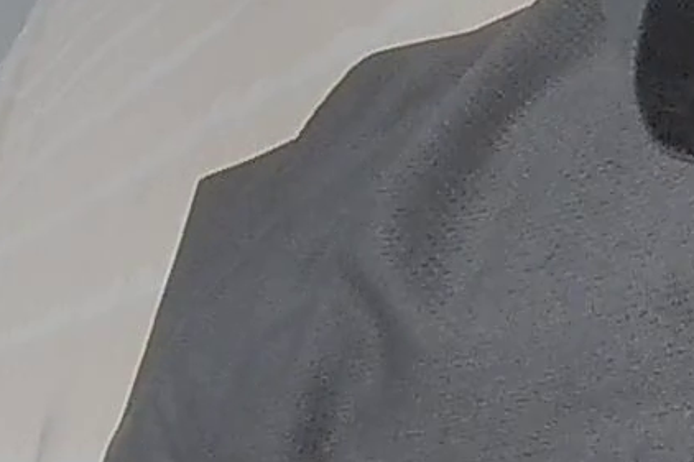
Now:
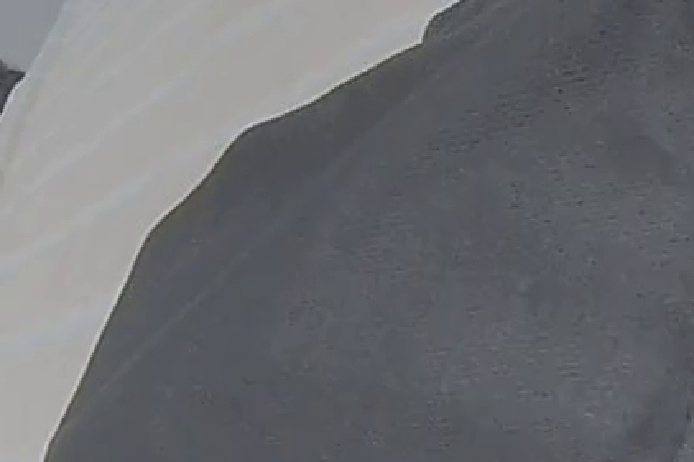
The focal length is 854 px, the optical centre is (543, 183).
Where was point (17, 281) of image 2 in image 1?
[27, 264]
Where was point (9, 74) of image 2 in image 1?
out of view
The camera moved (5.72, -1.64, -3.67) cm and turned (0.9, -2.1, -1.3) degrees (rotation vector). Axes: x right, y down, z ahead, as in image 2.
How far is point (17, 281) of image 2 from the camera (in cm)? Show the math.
Same point in image 1: (27, 264)
Lens distortion: too large to triangulate
Depth ≈ 52.9 cm
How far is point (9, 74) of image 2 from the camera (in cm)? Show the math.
Same point in image 1: out of view, so can't triangulate
Depth ≈ 223.9 cm
